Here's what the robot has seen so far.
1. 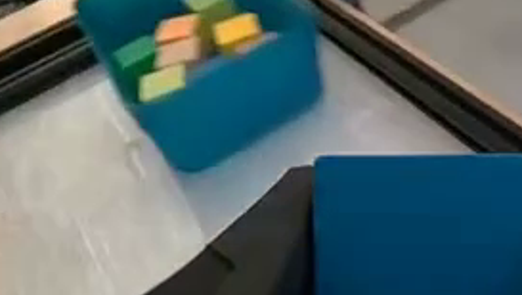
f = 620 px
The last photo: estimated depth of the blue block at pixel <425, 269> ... 8.2 centimetres
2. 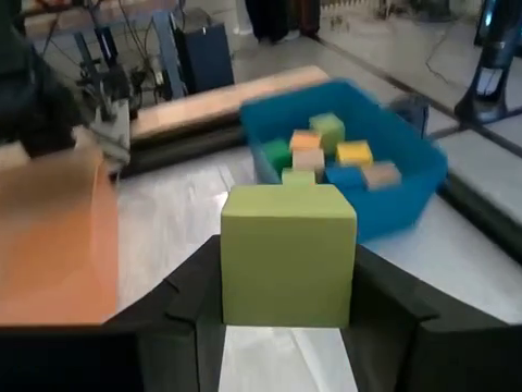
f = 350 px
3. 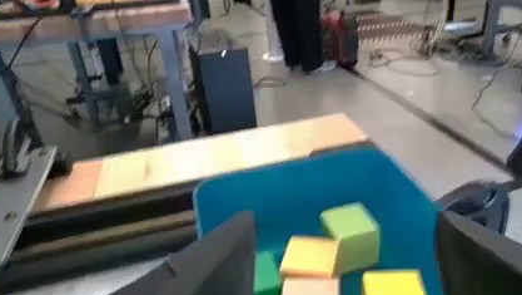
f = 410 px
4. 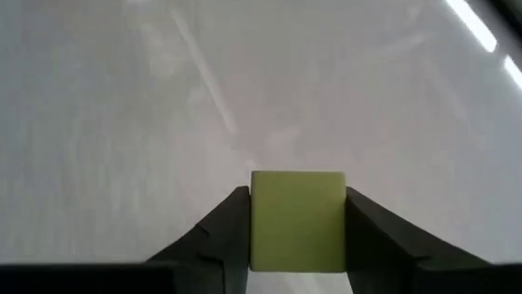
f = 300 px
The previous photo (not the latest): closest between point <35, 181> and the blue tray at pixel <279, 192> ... the blue tray at pixel <279, 192>
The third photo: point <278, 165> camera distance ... 26.3 centimetres
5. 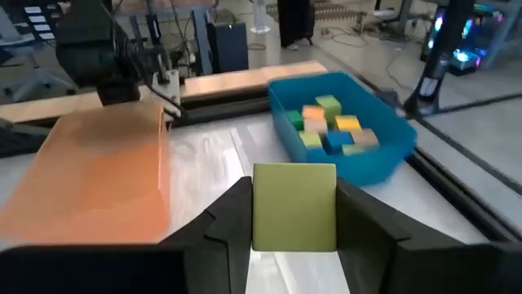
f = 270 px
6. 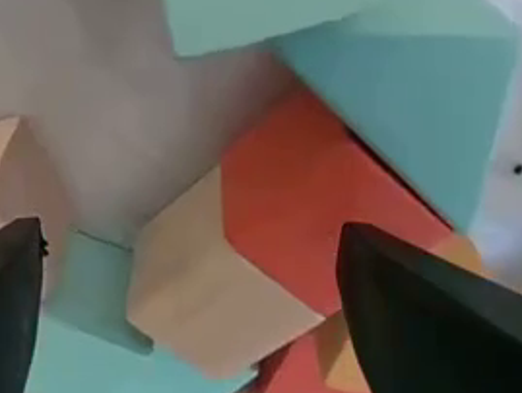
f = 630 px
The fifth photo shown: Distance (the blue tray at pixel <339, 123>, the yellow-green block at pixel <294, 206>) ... 28.3 centimetres
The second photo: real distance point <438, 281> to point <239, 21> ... 363.3 centimetres
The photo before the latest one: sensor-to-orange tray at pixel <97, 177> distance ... 24.4 centimetres
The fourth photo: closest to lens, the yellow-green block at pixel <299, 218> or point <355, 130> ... the yellow-green block at pixel <299, 218>
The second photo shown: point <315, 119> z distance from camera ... 39.7 centimetres
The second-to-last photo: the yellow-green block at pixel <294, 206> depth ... 9.3 centimetres
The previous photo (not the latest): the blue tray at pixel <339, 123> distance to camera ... 35.5 centimetres
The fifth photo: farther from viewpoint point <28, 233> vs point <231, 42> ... point <231, 42>
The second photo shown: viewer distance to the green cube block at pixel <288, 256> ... 8.5 centimetres
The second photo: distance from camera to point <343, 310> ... 8.8 centimetres
